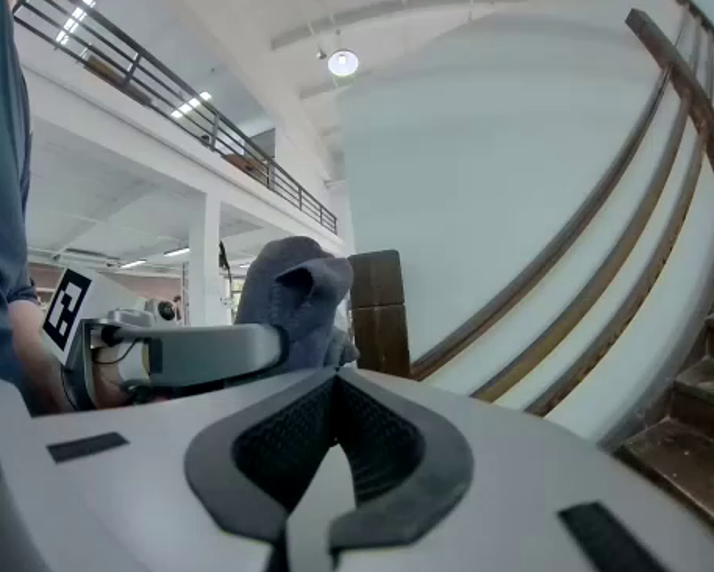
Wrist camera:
what is distance of the point at column 238, row 82 to the camera
(Unit: m) 3.6
Guess how far the point at column 152, row 255 is from the lens. (Unit: m) 4.2
which one is more distant the point at column 302, row 92 or the point at column 207, row 249 point at column 302, row 92
